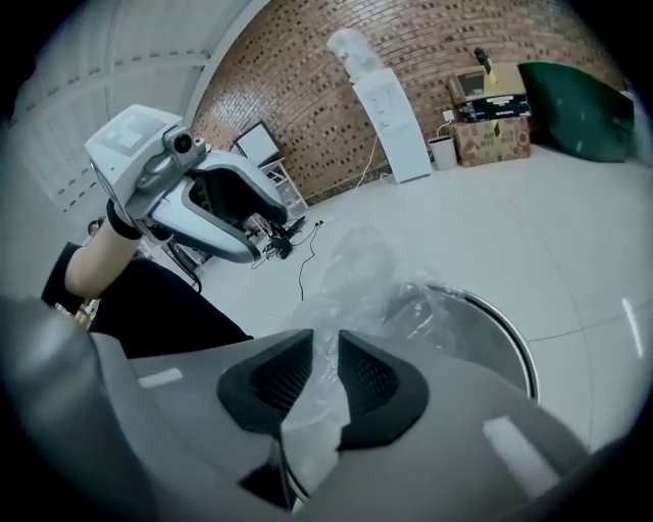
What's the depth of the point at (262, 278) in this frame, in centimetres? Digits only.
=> 113.5
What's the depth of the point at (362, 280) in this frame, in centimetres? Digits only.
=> 61.6
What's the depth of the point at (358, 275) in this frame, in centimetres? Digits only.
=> 64.9
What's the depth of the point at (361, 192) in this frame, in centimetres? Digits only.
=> 146.1
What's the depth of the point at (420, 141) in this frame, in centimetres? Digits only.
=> 84.9
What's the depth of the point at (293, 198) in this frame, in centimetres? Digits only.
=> 197.1
